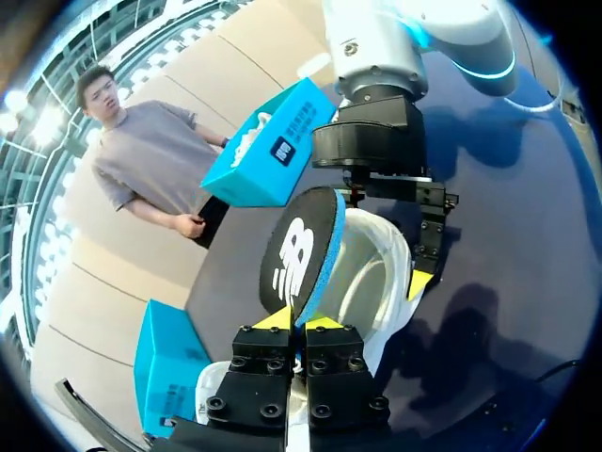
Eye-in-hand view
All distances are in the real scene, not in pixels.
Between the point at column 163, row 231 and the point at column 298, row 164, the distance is 150.1 cm.
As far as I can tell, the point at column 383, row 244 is 13.7 cm from the camera.
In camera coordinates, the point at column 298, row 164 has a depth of 45.1 cm.
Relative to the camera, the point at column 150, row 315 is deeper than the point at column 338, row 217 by 27.9 cm.
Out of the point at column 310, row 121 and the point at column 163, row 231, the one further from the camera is the point at column 163, row 231.
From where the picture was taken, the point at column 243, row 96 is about 170.3 cm away.
